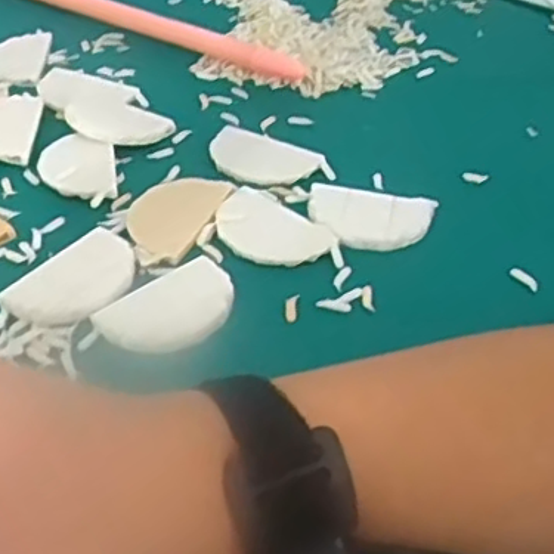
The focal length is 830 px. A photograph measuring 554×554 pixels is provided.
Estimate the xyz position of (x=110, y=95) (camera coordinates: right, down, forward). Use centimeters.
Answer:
(-11.0, -12.0, 53.8)

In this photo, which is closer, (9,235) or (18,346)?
(18,346)

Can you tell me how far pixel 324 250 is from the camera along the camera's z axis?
430 mm

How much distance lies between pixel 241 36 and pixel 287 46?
0.132 ft

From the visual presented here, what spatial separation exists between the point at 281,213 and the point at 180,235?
0.06 metres

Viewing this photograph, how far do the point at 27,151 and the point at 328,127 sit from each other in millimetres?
186

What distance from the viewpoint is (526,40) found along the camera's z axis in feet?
2.02

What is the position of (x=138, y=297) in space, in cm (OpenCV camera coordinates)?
(-6.8, 1.0, 40.5)

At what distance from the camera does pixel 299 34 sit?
1.980ft

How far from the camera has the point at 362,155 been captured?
500 mm

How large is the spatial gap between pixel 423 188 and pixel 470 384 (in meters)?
0.20

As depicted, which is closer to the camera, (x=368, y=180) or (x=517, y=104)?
(x=368, y=180)

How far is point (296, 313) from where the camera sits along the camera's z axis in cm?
40.2

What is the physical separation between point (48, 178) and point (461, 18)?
1.198 feet

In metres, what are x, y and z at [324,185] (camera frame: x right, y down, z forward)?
(0.027, -0.052, 0.470)

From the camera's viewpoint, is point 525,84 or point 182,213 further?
point 525,84

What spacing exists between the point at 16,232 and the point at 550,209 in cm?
30.5

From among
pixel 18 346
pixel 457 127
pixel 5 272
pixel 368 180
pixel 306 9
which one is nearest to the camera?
pixel 18 346

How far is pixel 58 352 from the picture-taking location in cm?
38.2

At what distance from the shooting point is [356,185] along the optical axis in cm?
47.8

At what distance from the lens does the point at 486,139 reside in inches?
20.41

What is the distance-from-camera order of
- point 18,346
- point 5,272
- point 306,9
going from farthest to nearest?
point 306,9 → point 5,272 → point 18,346

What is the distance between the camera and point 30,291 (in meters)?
0.40
